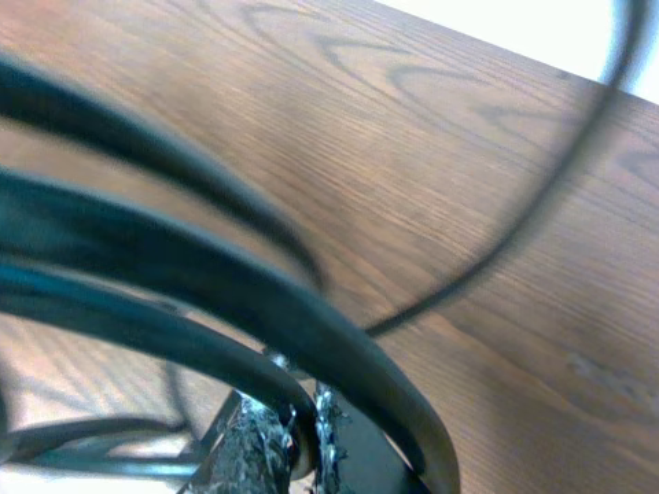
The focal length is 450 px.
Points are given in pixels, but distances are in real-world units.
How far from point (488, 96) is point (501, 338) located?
0.26m

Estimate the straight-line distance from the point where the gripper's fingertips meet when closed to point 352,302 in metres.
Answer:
0.27

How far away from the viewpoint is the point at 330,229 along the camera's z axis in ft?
1.28

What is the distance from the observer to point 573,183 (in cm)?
42.5

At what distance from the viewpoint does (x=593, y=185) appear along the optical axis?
0.42 metres

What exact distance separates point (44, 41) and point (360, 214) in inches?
17.18

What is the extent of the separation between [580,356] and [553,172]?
0.573 feet

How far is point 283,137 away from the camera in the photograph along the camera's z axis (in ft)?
1.44

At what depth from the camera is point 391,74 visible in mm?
488

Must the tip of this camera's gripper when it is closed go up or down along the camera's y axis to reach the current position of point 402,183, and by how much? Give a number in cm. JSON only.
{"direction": "up", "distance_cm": 9.3}

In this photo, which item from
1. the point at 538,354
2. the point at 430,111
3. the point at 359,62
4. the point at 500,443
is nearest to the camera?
the point at 500,443

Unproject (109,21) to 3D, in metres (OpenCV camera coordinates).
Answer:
(-0.270, -0.277, 0.520)

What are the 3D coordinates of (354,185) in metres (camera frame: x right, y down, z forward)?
(0.023, -0.056, 0.415)

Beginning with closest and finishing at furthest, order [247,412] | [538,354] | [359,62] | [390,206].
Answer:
[247,412]
[538,354]
[390,206]
[359,62]

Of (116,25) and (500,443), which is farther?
(116,25)

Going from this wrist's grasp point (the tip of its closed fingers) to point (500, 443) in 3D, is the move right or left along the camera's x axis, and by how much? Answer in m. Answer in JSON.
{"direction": "right", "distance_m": 0.124}

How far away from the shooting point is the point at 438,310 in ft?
1.18

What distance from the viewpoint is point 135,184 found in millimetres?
404

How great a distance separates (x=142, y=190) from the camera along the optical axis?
15.81 inches

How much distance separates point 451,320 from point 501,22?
0.34 meters

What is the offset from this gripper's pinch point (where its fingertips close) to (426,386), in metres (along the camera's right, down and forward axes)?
(0.078, 0.067, 0.236)

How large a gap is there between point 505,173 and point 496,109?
0.269 ft

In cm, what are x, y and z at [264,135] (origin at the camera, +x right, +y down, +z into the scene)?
(-6.6, -11.1, 44.0)

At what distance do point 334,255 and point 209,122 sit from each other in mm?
196

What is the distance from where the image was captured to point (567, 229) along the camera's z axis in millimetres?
400

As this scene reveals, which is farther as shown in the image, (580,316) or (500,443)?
(580,316)

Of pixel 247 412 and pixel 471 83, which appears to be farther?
pixel 471 83
